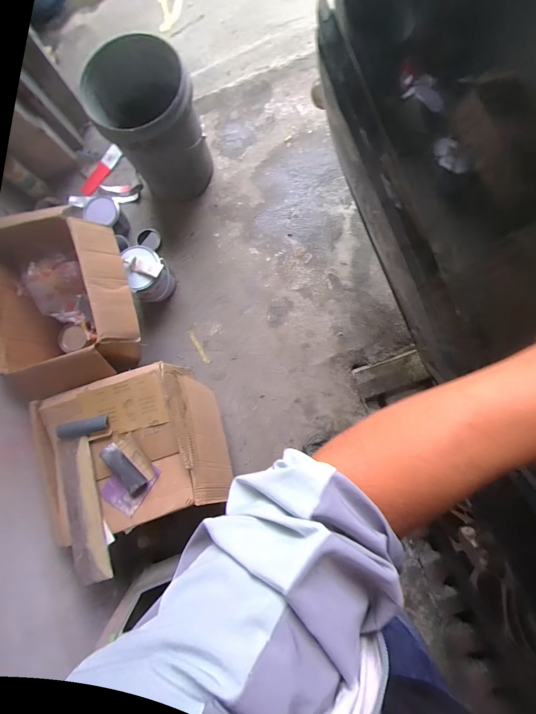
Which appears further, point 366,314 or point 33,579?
point 366,314

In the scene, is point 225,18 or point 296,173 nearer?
point 296,173

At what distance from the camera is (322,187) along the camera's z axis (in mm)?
1249

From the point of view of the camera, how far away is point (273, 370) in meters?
1.190

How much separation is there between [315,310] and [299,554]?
3.516 ft

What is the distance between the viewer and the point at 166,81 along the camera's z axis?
1.015m

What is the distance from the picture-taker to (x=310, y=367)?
46.86 inches

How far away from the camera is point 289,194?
49.15 inches

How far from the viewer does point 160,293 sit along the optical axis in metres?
1.140

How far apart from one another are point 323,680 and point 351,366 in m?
1.061

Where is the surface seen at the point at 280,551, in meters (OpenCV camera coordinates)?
(0.007, 0.113, 0.187)

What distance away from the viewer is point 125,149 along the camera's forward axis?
1027 millimetres

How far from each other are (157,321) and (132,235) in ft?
1.227

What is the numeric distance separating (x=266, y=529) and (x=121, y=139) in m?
1.156

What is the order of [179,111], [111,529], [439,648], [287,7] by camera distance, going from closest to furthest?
1. [111,529]
2. [179,111]
3. [439,648]
4. [287,7]

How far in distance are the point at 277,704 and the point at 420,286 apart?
52.5 centimetres

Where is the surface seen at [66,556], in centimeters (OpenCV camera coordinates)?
(-53.7, 53.5, 86.5)

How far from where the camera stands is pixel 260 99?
129.3 cm

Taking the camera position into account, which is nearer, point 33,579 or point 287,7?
point 33,579

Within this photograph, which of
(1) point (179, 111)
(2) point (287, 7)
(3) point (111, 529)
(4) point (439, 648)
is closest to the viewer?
(3) point (111, 529)

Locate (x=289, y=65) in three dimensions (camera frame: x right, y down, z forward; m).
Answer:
(0.084, -1.155, 1.283)

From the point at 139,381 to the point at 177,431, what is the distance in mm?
183

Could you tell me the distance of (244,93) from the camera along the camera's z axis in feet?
4.267
